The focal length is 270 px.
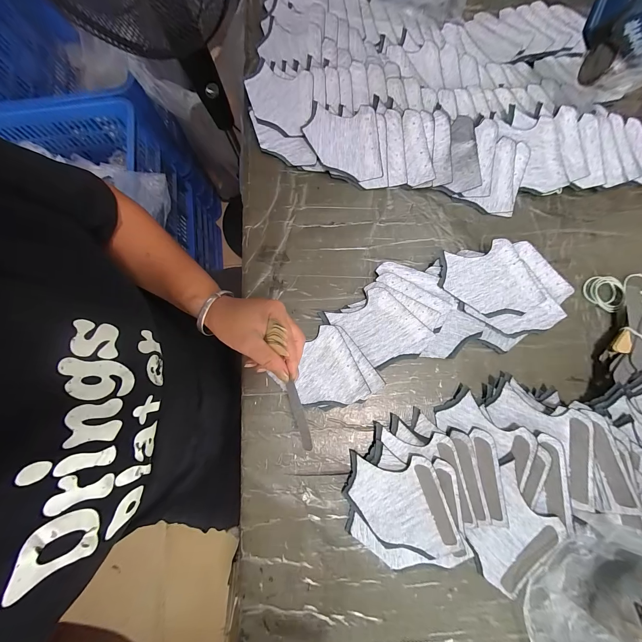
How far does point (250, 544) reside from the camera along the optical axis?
31.7cm

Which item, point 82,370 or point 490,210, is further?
point 490,210

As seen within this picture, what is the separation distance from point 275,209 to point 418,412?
34.3 cm

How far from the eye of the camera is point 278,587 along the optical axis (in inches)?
12.12

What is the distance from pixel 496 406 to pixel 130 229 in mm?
490

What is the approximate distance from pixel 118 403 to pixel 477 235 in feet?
1.560

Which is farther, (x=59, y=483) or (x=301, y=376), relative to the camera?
(x=301, y=376)

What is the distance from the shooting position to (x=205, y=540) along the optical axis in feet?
3.617

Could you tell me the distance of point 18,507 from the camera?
17.4cm

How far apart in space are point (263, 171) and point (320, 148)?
92 mm

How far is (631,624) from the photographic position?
11.02 inches

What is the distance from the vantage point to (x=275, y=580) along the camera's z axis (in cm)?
31.0

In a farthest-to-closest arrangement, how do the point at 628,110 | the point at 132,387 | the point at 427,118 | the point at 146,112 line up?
the point at 146,112
the point at 628,110
the point at 427,118
the point at 132,387

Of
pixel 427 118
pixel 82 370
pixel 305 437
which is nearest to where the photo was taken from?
pixel 82 370

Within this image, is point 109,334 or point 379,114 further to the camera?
point 379,114

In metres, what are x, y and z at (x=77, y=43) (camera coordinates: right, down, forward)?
(-0.869, -0.994, 0.983)

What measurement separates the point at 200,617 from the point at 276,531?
3.249ft

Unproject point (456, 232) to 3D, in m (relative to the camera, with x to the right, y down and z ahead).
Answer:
(0.197, -0.129, 0.401)

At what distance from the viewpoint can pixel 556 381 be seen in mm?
359

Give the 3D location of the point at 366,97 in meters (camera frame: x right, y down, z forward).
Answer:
(0.068, -0.333, 0.410)

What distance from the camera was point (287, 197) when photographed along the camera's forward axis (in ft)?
1.331

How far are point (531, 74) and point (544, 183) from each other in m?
0.190

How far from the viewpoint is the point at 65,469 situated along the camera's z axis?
7.76 inches
